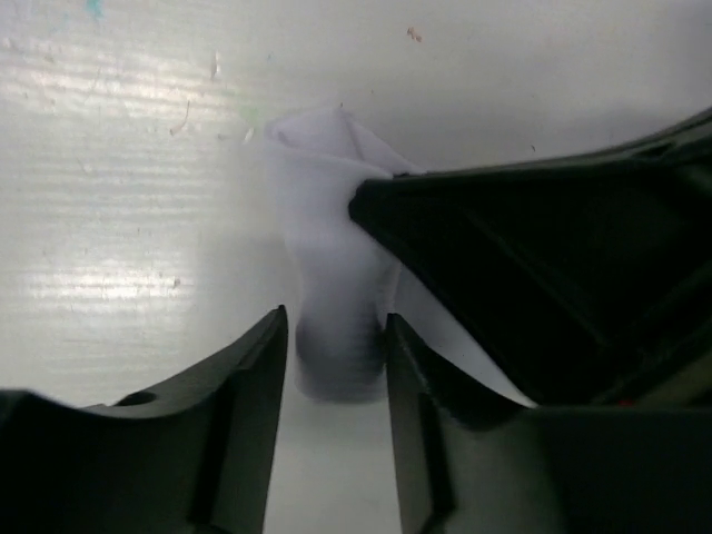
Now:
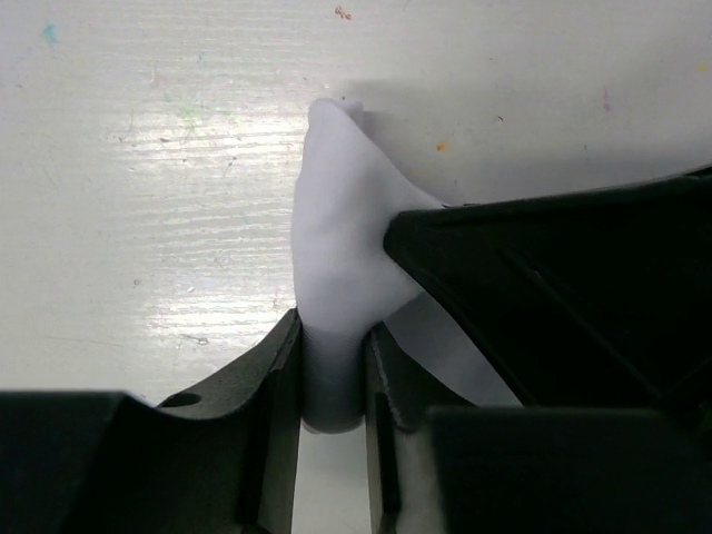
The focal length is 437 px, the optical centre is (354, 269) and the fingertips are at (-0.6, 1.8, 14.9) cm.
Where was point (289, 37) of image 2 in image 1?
[359, 47]
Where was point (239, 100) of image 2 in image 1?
[305, 103]
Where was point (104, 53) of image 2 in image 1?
[159, 37]
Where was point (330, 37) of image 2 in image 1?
[399, 54]
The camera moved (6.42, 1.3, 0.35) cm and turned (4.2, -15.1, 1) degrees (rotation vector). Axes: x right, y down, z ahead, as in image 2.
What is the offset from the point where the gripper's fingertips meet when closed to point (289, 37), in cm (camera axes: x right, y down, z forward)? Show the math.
In image 1: (359, 47)
Lens distortion: small
Without the rotation = (359, 47) rotated by (-4.2, 15.1, -1) degrees = (471, 78)
Shift in x = 471 − 289 = 182 px
Pixels from centre = 471 − 354 = 117 px
Depth = (focal length × move right − pixels from centre × move ahead) ÷ shift = (437 × 6.42 − 117 × 0.35) ÷ 182 = (2805.54 − 40.95) ÷ 182 = 2764.59 ÷ 182 = 15.2 cm
Right of the camera = (x − centre x) × depth ÷ focal length = (289 − 354) × 15.2 ÷ 437 = -2.3 cm
Down from the camera = (y − centre y) × depth ÷ focal length = (37 − 269) × 15.2 ÷ 437 = -8.1 cm
Offset = (right, down, depth) − fingertips = (-2.3, -8.1, 15.2) − (-0.6, 1.8, 14.9) = (-1.7, -9.9, 0.3) cm
Is that point where the fingertips would close? no
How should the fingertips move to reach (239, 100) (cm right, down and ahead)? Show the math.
In image 1: (305, 103)
Lens distortion: small
Without the rotation = (305, 103) rotated by (-4.2, 15.1, -1) degrees = (418, 138)
Shift in x = 418 − 239 = 179 px
Pixels from centre = 418 − 354 = 64 px
Depth = (focal length × move right − pixels from centre × move ahead) ÷ shift = (437 × 6.42 − 64 × 0.35) ÷ 179 = (2805.54 − 22.4) ÷ 179 = 2783.14 ÷ 179 = 15.5 cm
Right of the camera = (x − centre x) × depth ÷ focal length = (239 − 354) × 15.5 ÷ 437 = -4.1 cm
Down from the camera = (y − centre y) × depth ÷ focal length = (100 − 269) × 15.5 ÷ 437 = -6.0 cm
Offset = (right, down, depth) − fingertips = (-4.1, -6.0, 15.5) − (-0.6, 1.8, 14.9) = (-3.5, -7.8, 0.6) cm
Is that point where the fingertips would close? no
